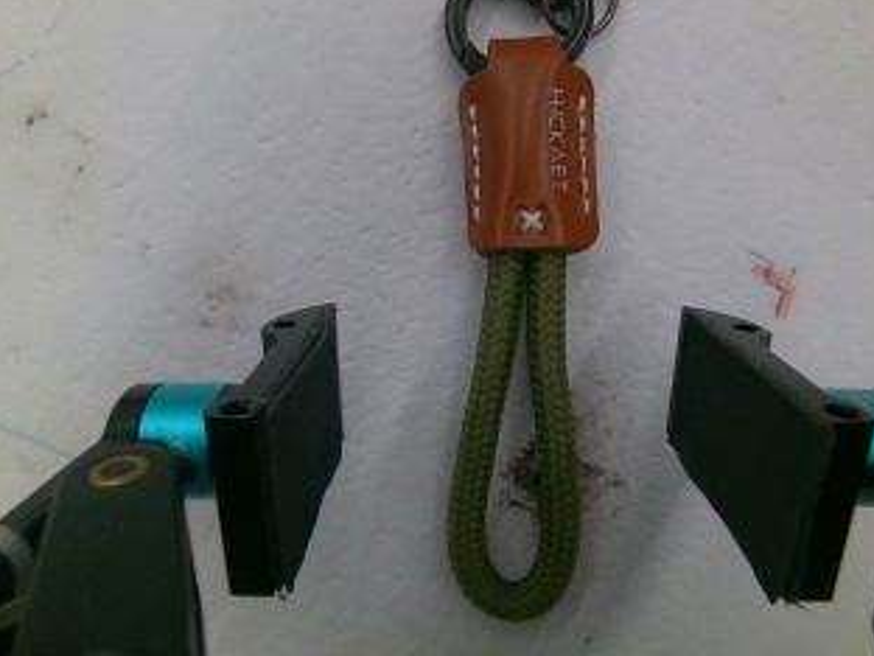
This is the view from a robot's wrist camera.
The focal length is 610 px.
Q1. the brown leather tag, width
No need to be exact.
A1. 1 in

